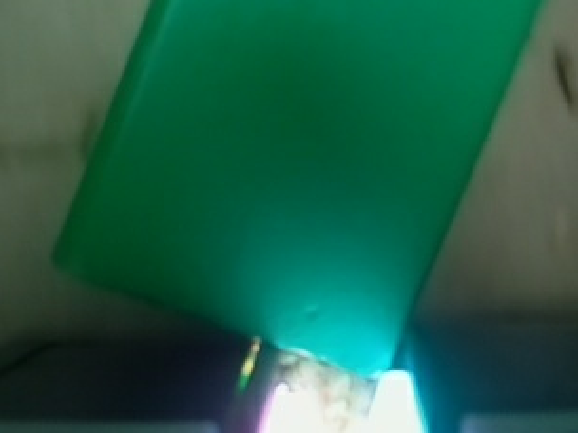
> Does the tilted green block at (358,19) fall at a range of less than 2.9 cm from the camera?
no
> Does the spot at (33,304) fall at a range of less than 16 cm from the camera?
yes
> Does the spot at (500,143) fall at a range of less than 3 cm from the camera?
no
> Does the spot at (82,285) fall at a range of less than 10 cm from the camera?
yes
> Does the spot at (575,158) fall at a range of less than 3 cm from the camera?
no
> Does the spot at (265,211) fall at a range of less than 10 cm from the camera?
yes
